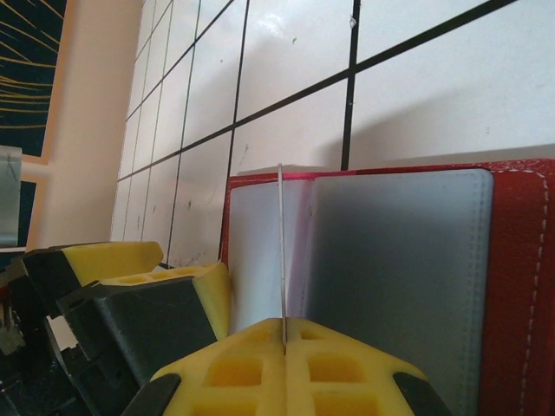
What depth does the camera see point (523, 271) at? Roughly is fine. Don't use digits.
seven centimetres
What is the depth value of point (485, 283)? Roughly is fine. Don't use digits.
seven centimetres
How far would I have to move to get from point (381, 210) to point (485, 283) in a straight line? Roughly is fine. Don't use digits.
three centimetres
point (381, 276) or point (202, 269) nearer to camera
point (381, 276)
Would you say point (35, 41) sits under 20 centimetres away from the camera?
nope
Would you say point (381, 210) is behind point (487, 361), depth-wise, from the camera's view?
yep
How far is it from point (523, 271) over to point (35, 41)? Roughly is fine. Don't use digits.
seventy-two centimetres
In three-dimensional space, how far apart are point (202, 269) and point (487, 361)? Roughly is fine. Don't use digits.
twelve centimetres
